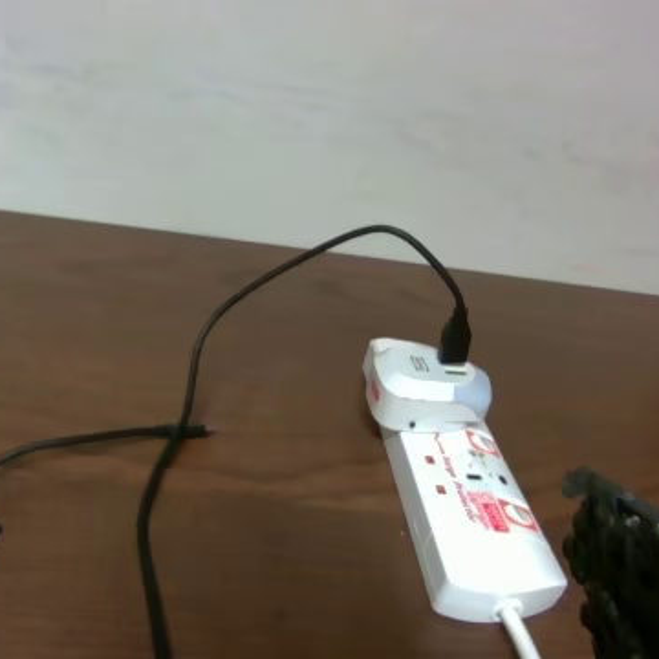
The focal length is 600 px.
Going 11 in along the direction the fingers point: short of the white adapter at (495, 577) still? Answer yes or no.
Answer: No
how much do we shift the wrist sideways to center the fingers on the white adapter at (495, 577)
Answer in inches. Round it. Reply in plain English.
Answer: Around 4 in to the right.
